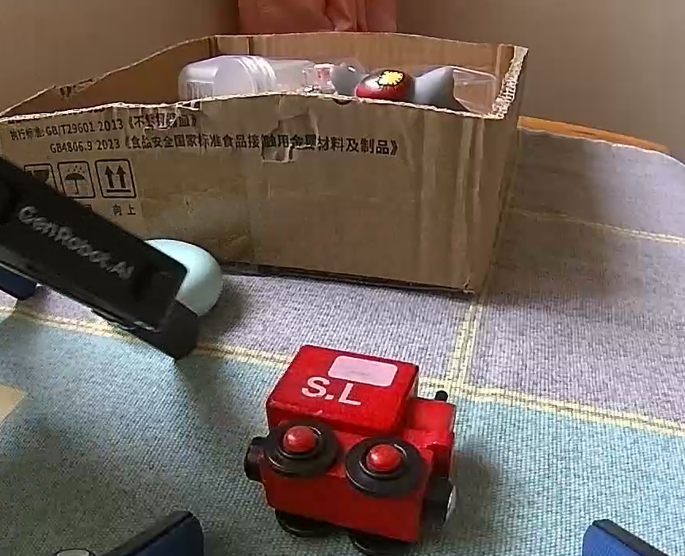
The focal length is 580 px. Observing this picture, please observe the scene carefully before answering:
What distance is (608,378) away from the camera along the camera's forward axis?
0.196m

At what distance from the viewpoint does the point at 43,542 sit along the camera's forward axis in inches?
5.67

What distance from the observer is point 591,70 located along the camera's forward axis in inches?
39.10

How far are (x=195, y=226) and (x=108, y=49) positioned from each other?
1.765 ft

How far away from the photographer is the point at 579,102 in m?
1.030

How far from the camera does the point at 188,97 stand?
42.0 cm

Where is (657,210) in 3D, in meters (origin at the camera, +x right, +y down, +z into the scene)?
(0.190, -0.048, 0.326)

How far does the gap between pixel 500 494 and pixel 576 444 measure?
0.111ft

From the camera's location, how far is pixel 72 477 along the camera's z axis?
16.5 cm

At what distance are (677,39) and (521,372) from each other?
100.6 cm

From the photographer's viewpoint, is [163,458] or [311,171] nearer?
[163,458]

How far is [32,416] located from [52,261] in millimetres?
87

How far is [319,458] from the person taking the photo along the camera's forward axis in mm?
134

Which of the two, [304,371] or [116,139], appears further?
[116,139]

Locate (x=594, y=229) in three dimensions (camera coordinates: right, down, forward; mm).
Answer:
(134, -30, 299)

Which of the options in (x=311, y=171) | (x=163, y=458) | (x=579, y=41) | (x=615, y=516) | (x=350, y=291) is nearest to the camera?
(x=615, y=516)

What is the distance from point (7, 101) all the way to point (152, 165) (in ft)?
1.387

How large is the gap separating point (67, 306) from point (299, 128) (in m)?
0.131

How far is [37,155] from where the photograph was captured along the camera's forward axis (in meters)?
0.257

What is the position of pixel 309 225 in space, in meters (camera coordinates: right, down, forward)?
(-0.013, -0.022, 0.240)

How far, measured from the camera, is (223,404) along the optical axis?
0.632 ft

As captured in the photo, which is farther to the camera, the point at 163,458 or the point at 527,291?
the point at 527,291

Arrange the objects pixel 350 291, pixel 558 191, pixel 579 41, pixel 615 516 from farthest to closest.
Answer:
pixel 579 41
pixel 558 191
pixel 350 291
pixel 615 516
